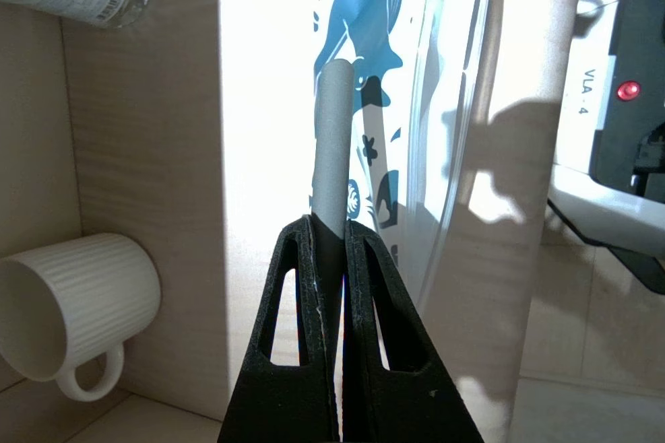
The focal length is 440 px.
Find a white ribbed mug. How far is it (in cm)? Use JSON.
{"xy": [69, 291], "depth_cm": 28.7}
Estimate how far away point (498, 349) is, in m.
0.272
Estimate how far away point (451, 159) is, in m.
0.249
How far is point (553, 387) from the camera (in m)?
0.953
